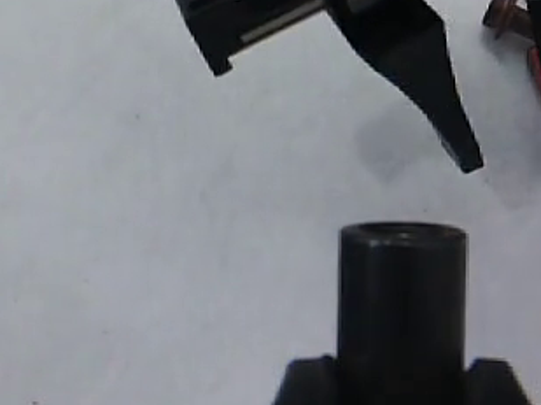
Q1. How far into the scene is the spot at pixel (x=63, y=104), counting from the camera in m? Reply in plain English.
A1. The range from the camera to the spot at pixel (x=63, y=104) is 0.355 metres.

Q2. Let me know whether the spot at pixel (x=454, y=386) is farther from the camera than 0.2 metres. True or false?
A2. false

Q3. What is the true 3D distance from the spot at pixel (x=209, y=304) to the spot at pixel (x=79, y=155) in m? Reply in plain English.
A3. The direct distance between the spot at pixel (x=209, y=304) and the spot at pixel (x=79, y=155) works out to 0.079 metres.

Q4. How far is the spot at pixel (x=63, y=104) located from the spot at pixel (x=46, y=72) in m? Reply in plain English.
A4. The distance separating the spot at pixel (x=63, y=104) and the spot at pixel (x=46, y=72) is roughly 0.016 metres.

Q5. Report the depth value at the spot at pixel (x=209, y=304). Report lengths in m. Reply in plain English.
A5. From where the picture was taken, the spot at pixel (x=209, y=304) is about 0.325 metres away.

